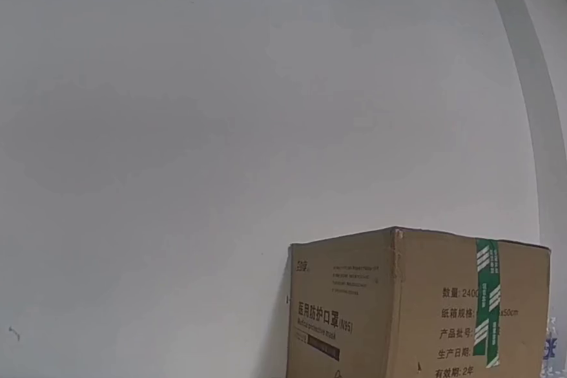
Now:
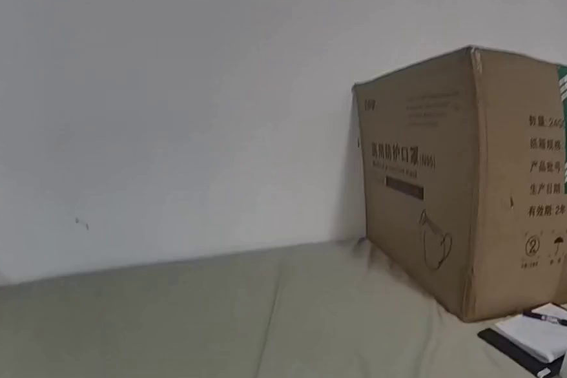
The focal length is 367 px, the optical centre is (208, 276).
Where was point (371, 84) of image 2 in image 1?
[306, 247]
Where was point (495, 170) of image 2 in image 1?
[405, 339]
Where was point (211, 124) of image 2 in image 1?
[153, 264]
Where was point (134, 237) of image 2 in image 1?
[61, 357]
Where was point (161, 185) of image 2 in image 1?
[95, 313]
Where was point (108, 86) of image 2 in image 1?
[65, 208]
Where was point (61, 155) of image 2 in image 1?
[8, 262]
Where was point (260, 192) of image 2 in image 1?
[188, 335]
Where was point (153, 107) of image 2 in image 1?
[102, 237]
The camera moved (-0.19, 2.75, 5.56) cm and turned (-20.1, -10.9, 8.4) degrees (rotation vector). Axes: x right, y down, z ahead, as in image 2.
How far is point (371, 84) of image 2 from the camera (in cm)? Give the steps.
Same point in image 1: (306, 247)
Lens distortion: too large to triangulate
Depth ≈ 86.0 cm
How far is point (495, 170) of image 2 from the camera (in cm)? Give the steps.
Same point in image 1: (405, 339)
Lens distortion: too large to triangulate
Depth ≈ 47.6 cm
